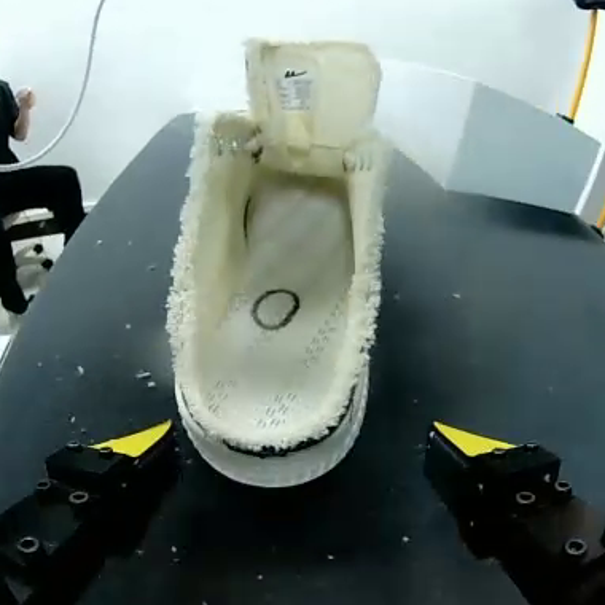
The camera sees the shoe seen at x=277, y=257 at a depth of 0.207 meters.
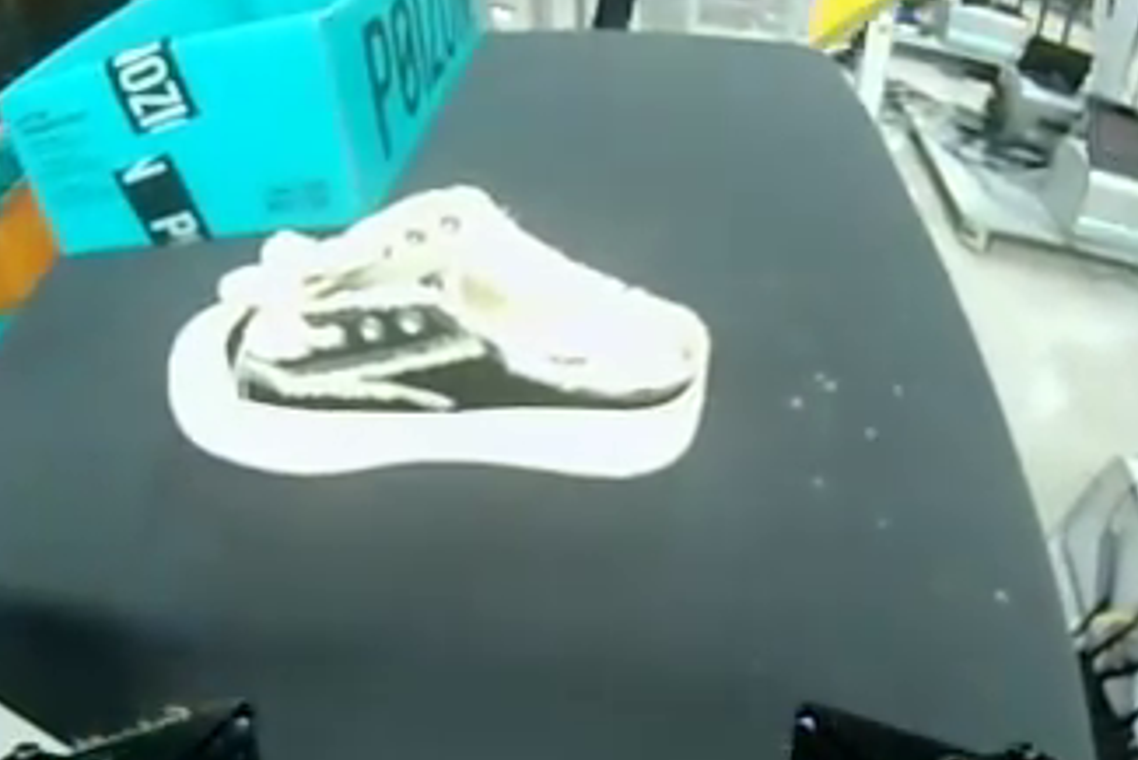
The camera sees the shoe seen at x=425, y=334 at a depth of 0.278 meters.
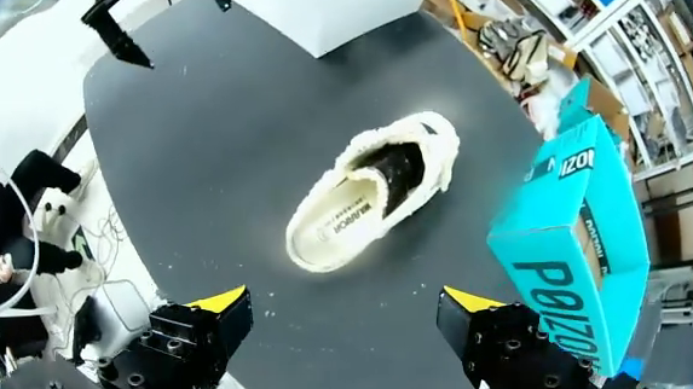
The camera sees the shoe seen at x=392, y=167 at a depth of 0.249 meters.
